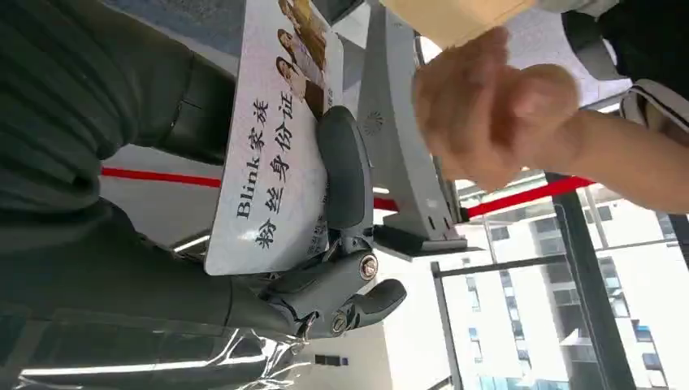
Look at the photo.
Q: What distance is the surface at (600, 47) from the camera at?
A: Estimated at 29.9 inches.
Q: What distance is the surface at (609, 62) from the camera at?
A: Estimated at 31.8 inches.
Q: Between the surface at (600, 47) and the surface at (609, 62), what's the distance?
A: Estimated: 3.0 inches.
